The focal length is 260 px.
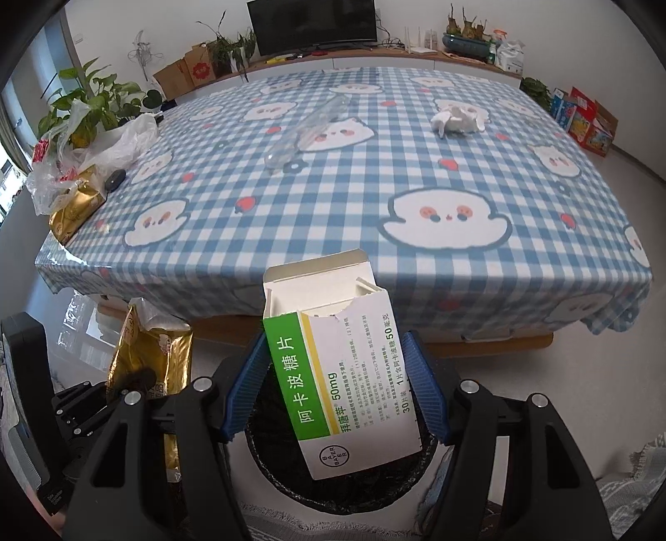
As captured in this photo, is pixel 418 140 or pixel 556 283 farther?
pixel 418 140

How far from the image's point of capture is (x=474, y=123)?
259 millimetres

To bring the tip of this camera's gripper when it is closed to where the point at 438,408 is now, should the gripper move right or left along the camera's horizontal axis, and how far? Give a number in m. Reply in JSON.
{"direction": "right", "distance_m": 0.029}

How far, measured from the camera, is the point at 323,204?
0.235 metres

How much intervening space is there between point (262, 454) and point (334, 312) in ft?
1.071

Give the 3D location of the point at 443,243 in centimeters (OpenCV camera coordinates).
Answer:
(8.5, -2.3, 19.9)

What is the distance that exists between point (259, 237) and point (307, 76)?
51.9cm

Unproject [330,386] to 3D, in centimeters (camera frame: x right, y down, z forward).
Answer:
(-0.4, 5.1, 10.5)

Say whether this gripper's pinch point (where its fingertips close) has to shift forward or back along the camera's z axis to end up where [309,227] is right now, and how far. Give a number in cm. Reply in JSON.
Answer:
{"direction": "forward", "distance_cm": 9.3}

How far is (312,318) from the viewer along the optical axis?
111 mm

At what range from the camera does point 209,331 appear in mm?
505

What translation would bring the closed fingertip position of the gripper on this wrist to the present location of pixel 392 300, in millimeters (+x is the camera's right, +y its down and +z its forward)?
(43, -12, 82)

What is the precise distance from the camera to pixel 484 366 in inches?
21.52

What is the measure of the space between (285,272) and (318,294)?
0.083 feet

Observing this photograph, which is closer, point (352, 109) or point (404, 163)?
point (404, 163)

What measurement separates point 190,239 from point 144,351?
0.124 metres

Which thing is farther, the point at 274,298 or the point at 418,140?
the point at 418,140

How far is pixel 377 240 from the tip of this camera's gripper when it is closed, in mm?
104

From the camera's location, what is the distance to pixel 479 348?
1.399 feet

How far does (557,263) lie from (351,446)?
230 millimetres

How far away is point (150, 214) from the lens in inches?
10.74

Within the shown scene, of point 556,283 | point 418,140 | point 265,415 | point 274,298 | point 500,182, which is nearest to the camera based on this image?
point 274,298

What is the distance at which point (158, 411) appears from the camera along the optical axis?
0.191 feet

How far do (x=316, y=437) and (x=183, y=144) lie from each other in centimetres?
50.4

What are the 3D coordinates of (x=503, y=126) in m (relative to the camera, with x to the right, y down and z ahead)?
(0.266, -0.236, 0.306)

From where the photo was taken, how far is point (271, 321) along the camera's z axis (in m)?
0.111

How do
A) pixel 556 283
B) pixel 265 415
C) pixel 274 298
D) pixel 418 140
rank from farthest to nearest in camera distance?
pixel 265 415 > pixel 418 140 > pixel 556 283 > pixel 274 298
